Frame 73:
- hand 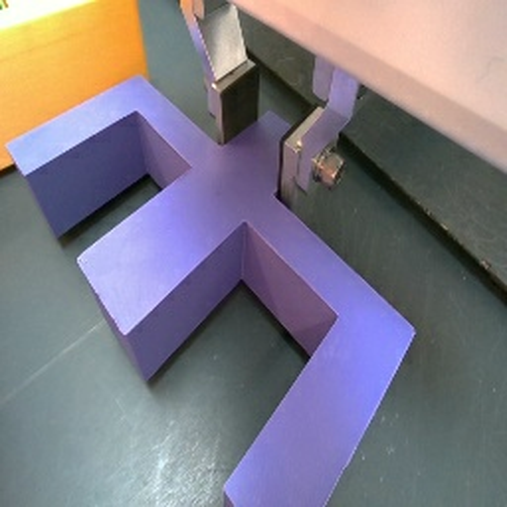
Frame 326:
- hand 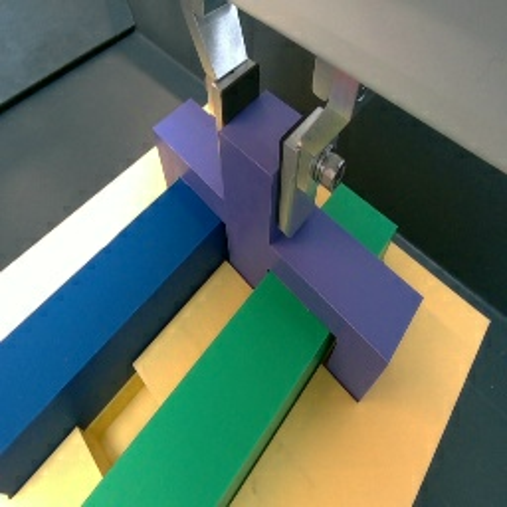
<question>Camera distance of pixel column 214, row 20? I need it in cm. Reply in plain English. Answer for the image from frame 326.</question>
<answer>Depth: 12 cm.</answer>
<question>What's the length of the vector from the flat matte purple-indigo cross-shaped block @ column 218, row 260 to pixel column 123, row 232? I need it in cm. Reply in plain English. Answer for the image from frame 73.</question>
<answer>Around 4 cm, point to point.</answer>
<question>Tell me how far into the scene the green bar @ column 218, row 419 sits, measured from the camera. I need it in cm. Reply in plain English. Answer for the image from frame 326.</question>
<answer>The depth is 13 cm.</answer>
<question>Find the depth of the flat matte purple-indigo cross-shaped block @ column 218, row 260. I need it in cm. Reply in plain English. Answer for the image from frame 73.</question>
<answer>It's about 12 cm away.</answer>
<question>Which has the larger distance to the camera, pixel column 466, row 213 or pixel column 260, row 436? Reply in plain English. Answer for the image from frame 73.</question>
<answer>That's pixel column 466, row 213.</answer>
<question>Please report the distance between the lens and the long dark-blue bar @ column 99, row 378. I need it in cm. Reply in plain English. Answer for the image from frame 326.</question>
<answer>Looks like 15 cm.</answer>
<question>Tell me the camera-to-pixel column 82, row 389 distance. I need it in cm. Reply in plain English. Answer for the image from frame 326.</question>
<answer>Estimated at 14 cm.</answer>
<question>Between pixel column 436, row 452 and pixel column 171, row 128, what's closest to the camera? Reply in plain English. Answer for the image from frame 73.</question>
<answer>It looks like pixel column 436, row 452 is nearer.</answer>
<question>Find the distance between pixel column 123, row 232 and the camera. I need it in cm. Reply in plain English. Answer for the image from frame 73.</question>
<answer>11 cm from the camera.</answer>
